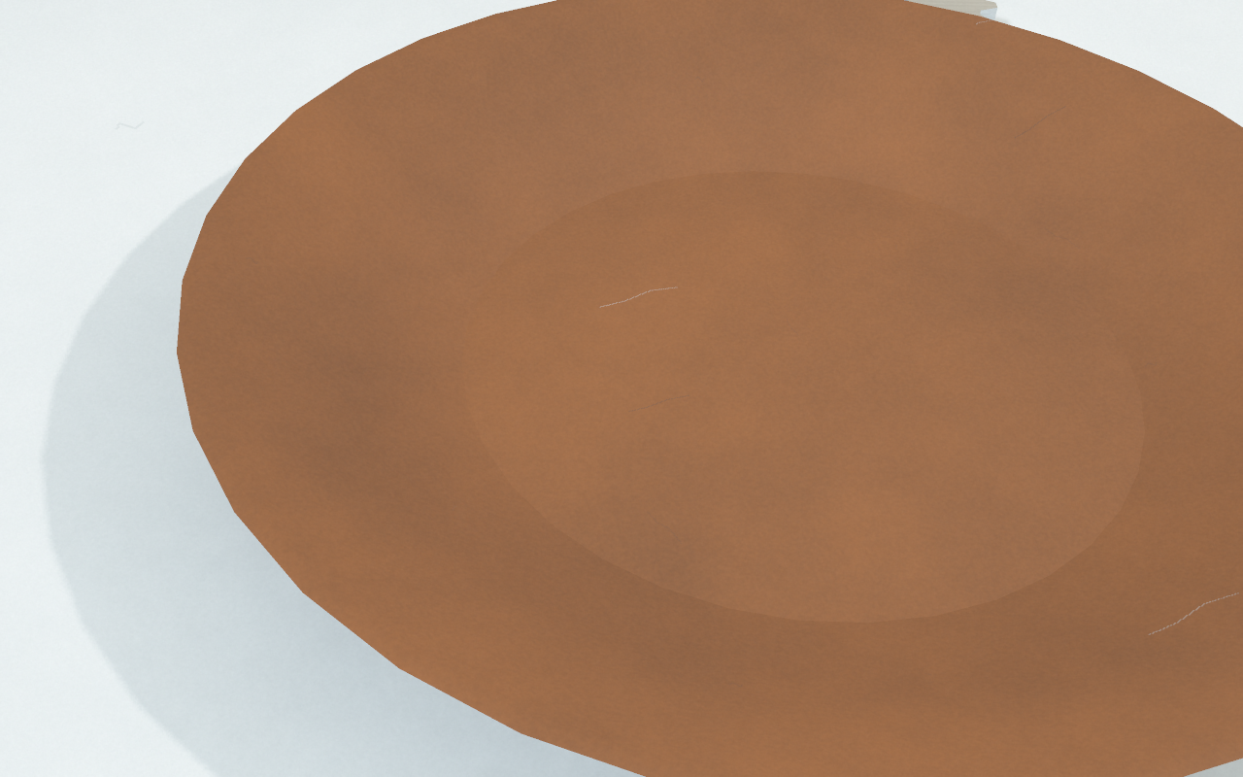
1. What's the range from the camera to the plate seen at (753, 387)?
Roughly 26 cm from the viewpoint.
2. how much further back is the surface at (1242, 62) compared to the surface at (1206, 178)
My estimate is 7 cm.
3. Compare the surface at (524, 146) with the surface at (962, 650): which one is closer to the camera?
The surface at (962, 650) is closer.
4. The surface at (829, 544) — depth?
Around 24 cm.
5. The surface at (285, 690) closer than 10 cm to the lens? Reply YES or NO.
NO.
